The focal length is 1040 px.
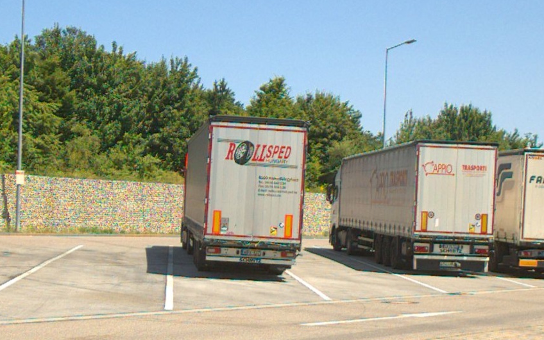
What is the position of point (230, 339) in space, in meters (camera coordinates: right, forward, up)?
(-0.55, 13.58, -2.13)

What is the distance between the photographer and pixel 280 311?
19.0m

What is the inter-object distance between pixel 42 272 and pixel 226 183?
5154mm

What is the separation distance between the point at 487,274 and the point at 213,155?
12.1m

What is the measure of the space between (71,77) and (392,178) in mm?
26741

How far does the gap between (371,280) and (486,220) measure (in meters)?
6.07

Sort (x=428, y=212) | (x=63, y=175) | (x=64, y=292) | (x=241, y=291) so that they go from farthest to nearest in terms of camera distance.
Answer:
1. (x=63, y=175)
2. (x=428, y=212)
3. (x=241, y=291)
4. (x=64, y=292)

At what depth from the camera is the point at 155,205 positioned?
54.9 meters

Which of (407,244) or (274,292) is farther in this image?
(407,244)

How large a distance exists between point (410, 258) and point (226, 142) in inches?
402

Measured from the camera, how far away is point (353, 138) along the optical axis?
74.1 m

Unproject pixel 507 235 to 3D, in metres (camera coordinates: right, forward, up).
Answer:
(7.78, 35.01, -2.08)

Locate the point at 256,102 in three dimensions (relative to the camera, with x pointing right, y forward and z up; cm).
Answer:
(-110, 7214, 444)

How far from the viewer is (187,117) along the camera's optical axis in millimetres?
61347

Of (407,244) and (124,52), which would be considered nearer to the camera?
(407,244)

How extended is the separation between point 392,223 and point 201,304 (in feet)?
54.5

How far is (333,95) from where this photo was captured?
76228 mm

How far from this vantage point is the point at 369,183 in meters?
39.7

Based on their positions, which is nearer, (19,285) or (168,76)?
(19,285)

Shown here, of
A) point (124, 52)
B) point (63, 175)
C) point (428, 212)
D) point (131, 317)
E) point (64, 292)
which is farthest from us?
point (124, 52)

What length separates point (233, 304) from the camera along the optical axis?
66.1ft

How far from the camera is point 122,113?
187 feet

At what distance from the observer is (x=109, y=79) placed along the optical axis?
5738cm
